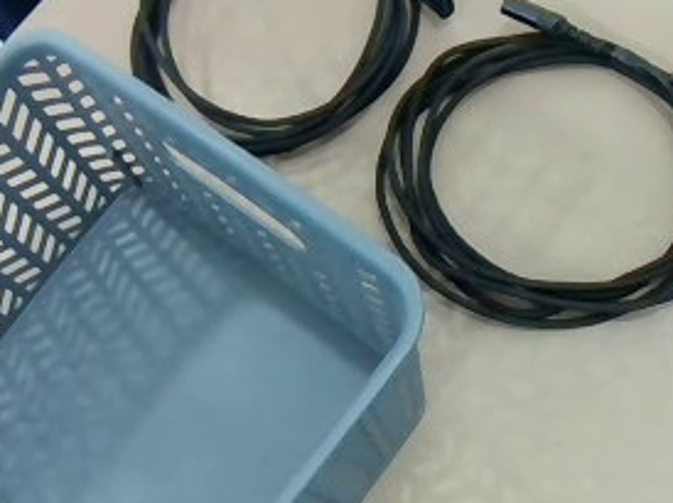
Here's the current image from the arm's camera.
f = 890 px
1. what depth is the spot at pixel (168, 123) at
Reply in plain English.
The z-distance from the camera to the spot at pixel (168, 123) is 33.7 cm.
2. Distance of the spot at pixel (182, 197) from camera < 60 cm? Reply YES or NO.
YES
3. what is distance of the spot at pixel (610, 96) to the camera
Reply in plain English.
The estimated depth of the spot at pixel (610, 96) from the camera is 43.8 cm.
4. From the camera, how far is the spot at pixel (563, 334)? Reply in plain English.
The spot at pixel (563, 334) sits 39.9 cm from the camera.
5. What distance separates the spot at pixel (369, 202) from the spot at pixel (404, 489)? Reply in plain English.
From the spot at pixel (369, 202) to the spot at pixel (404, 489) it is 14.2 cm.
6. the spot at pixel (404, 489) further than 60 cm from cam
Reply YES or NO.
NO
